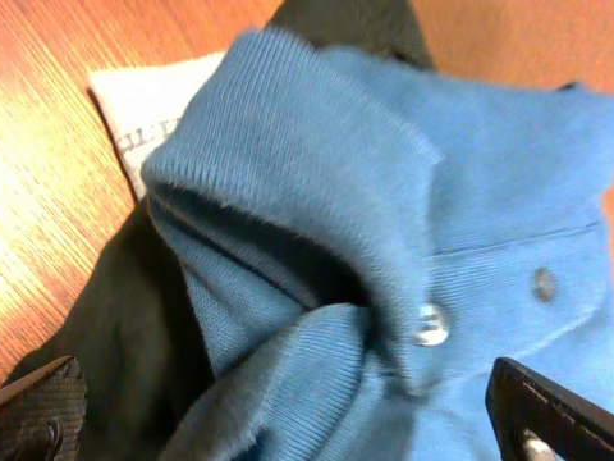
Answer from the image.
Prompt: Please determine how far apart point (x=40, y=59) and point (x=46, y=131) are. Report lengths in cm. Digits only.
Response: 3.4

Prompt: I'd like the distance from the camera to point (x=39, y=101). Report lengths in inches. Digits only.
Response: 7.3

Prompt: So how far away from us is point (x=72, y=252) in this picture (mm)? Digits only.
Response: 190

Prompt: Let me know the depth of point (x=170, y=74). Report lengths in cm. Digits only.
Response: 20.8

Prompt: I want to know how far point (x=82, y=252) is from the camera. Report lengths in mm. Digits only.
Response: 193

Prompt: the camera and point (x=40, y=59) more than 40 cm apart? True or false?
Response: False

